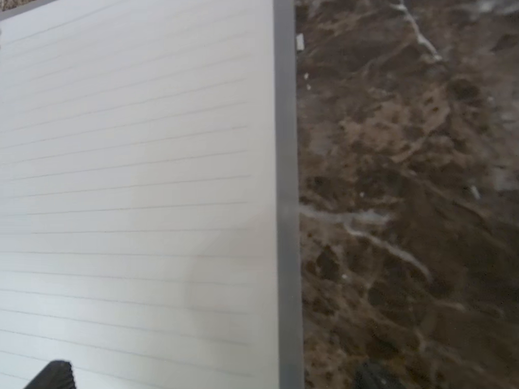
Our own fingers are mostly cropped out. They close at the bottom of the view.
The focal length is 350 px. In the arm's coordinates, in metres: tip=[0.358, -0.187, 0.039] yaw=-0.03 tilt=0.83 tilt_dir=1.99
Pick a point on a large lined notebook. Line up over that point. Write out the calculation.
Large lined notebook: at (132, 267)
Where the gripper would land: (240, 362)
Offset right in the picture ≈ -0.049 m
Offset up in the picture ≈ 0.030 m
Picture right, in the arm's axes = (cos(yaw), sin(yaw)) = (cos(-0.03), sin(-0.03)) = (1.000, -0.030)
Picture up, in the arm's axes = (-sin(yaw), cos(yaw)) = (0.030, 1.000)
Move = offset right * picture right + offset up * picture up = -0.049 * (1.000, -0.030) + 0.030 * (0.030, 1.000) = (-0.048, 0.031) m
New position = tip + move = (0.358, -0.187) + (-0.048, 0.031) = (0.310, -0.156) m
Length of the move = sqrt((-0.048)^2 + 0.031^2) = 0.057 m
Lined up already (within 0.02 m)? 0.057 >= 0.02, so no
